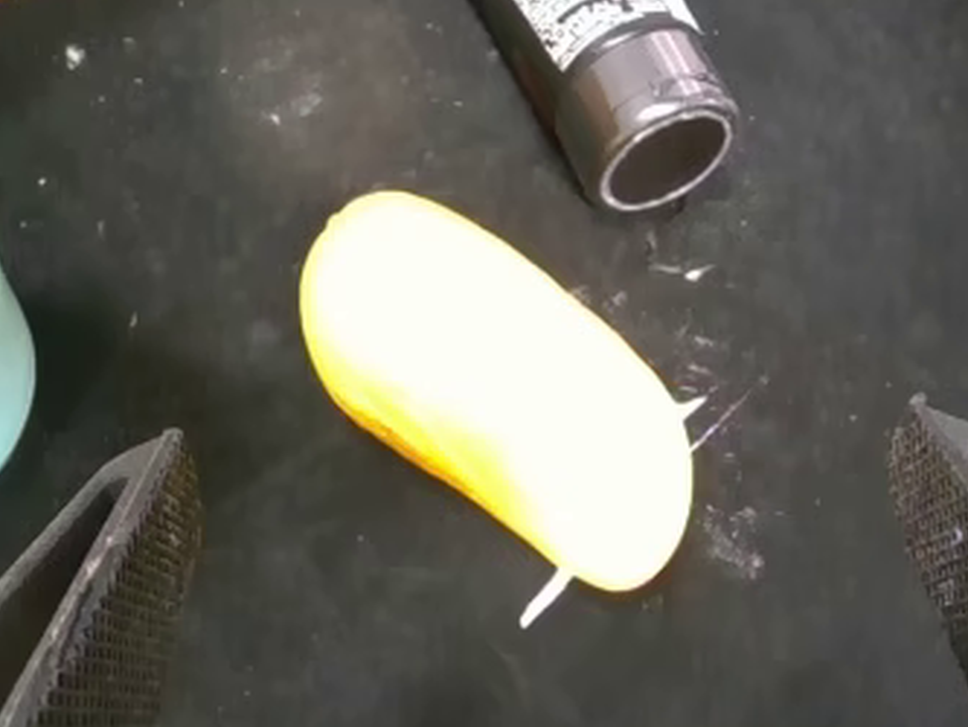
The true width of the yellow mango is 0.055 metres.
Measured along its longest side, the yellow mango is about 0.115 metres.
